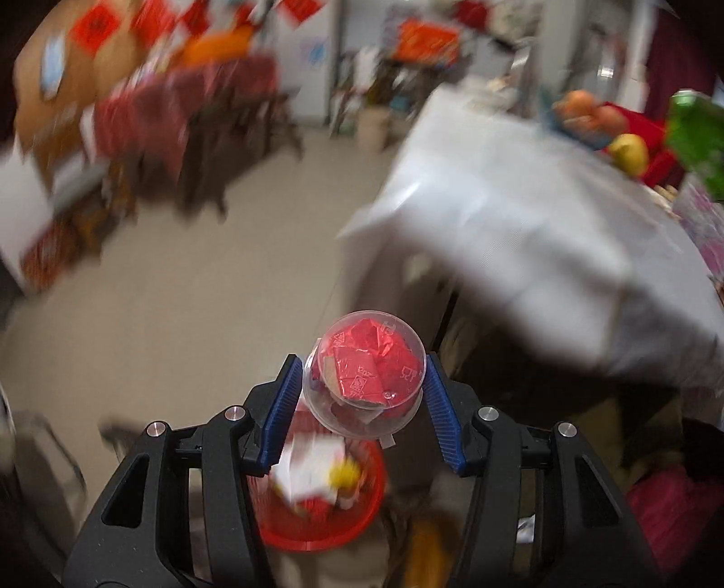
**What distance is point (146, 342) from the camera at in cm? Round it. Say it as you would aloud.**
Seventy-eight centimetres

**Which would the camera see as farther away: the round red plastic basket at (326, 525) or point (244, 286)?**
Point (244, 286)

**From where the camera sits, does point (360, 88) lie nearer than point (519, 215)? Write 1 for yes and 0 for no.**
0

